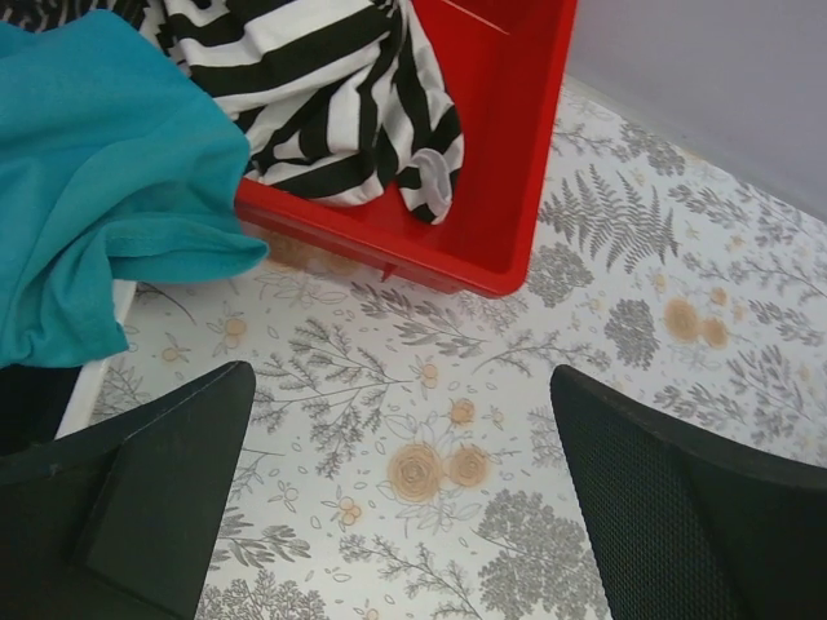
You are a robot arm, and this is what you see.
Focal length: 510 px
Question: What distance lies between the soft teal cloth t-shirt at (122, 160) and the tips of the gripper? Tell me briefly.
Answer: 0.171m in a straight line.

